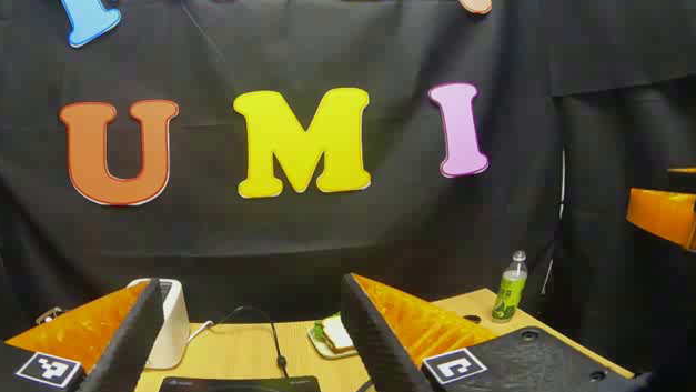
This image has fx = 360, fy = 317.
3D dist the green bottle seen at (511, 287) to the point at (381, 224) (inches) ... 15.5
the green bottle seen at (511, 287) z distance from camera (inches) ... 28.7
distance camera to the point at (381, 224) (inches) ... 37.2
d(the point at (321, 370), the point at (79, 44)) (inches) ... 40.9
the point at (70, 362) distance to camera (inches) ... 2.5
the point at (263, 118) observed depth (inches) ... 32.2
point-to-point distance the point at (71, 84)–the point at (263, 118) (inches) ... 20.3
